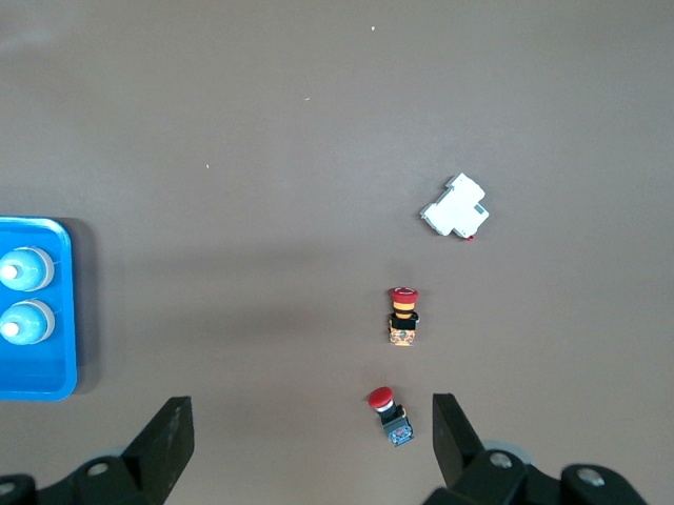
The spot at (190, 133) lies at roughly 563 millimeters from the camera.
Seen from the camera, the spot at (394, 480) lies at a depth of 618 millimeters.
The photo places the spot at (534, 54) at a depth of 542 millimeters.
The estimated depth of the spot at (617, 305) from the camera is 580 millimeters.
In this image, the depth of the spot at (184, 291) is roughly 590 millimeters.
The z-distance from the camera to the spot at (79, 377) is 608 millimeters.
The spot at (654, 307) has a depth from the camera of 579 millimeters.
